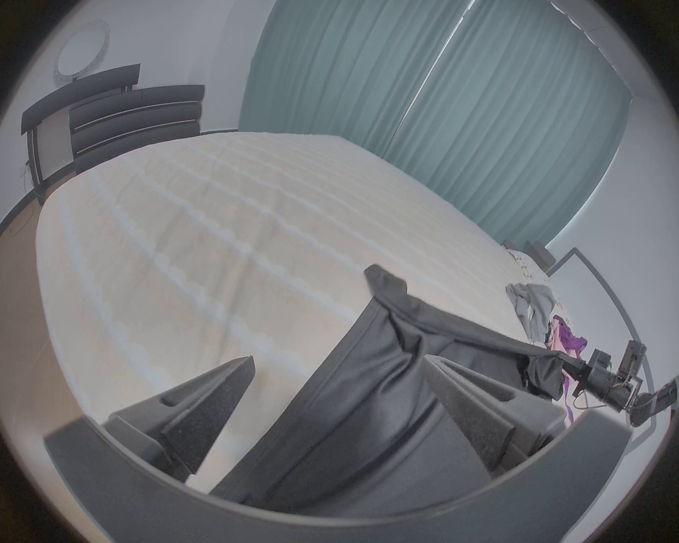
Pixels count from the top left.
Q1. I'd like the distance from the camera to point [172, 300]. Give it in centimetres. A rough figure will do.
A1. ~13 cm

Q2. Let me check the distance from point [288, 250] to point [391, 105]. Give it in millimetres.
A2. ~1549 mm

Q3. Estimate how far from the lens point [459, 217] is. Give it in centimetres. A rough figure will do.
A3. ~88 cm

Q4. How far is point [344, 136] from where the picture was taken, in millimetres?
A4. ~1333 mm

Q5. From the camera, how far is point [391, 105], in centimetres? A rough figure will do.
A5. ~105 cm

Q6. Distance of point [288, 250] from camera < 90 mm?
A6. no

